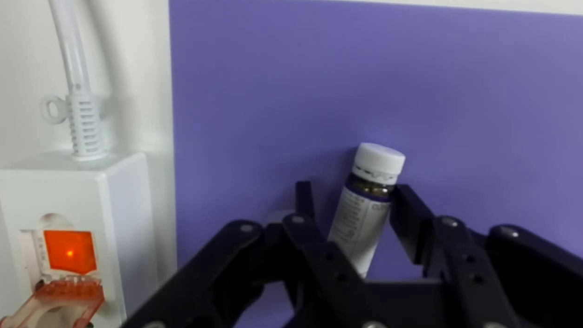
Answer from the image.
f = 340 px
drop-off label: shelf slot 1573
(1) What's the distance between pixel (x=491, y=37) and the bottle at (x=363, y=225)? Give it in centimeters.
Solution: 10.4 cm
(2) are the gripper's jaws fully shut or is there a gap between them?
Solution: open, with a gap
(3) For this image, determine the depth of the bottle at (x=363, y=225). Give it in centimeters.
Solution: 16.0 cm
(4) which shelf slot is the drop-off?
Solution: slot 1573
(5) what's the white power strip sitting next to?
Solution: the white power strip is next to the purple sheet.
(6) Estimate the camera's range to pixel (x=258, y=170). Give it in centimeters.
Solution: 17.7 cm
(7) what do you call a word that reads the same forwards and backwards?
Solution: a word like that is called a palindrome.
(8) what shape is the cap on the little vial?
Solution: the cap is round, like a short cylinder.
